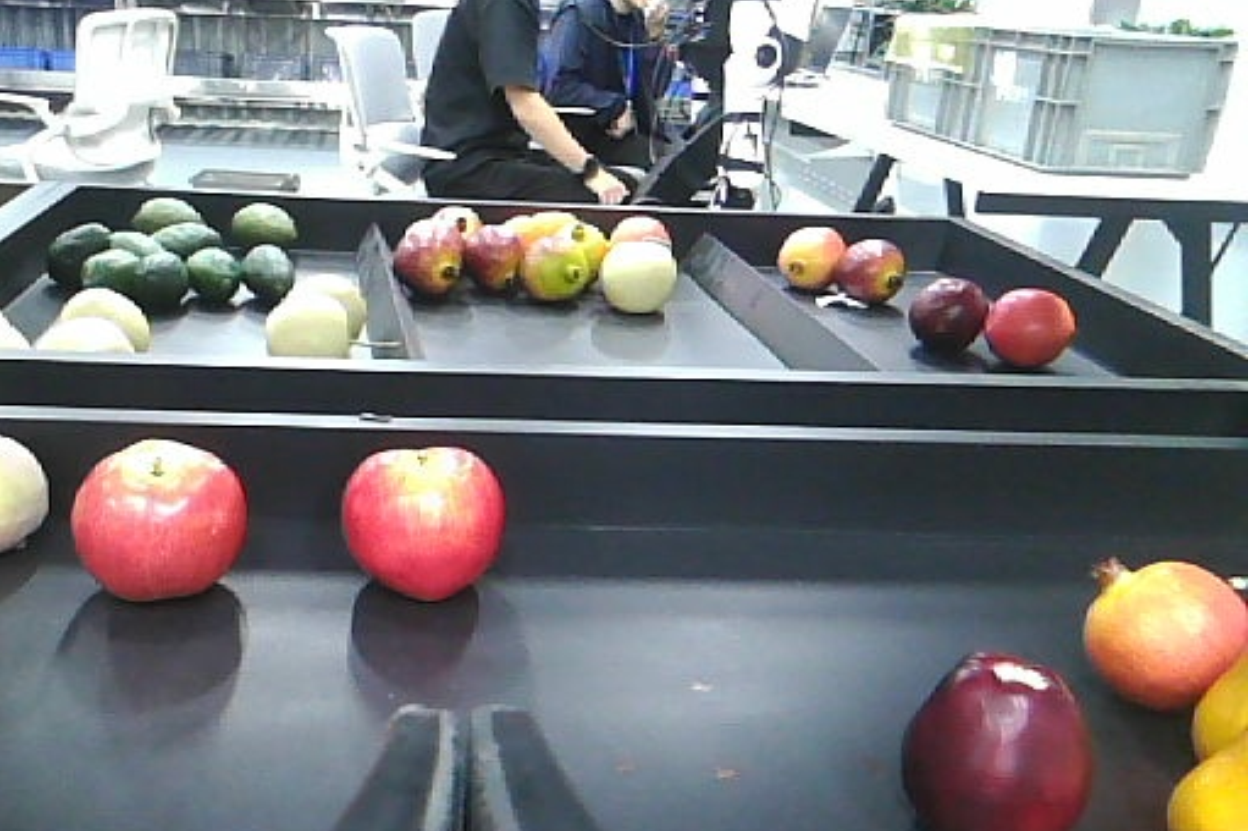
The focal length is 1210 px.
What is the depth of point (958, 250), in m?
1.565
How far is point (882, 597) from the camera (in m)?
0.773
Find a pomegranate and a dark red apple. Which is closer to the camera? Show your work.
Pomegranate: at (1161, 631), depth: about 62.0 cm
Dark red apple: at (995, 756), depth: about 50.7 cm
Depths: 50.7 < 62.0
Closer: dark red apple
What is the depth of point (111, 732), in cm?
59.9
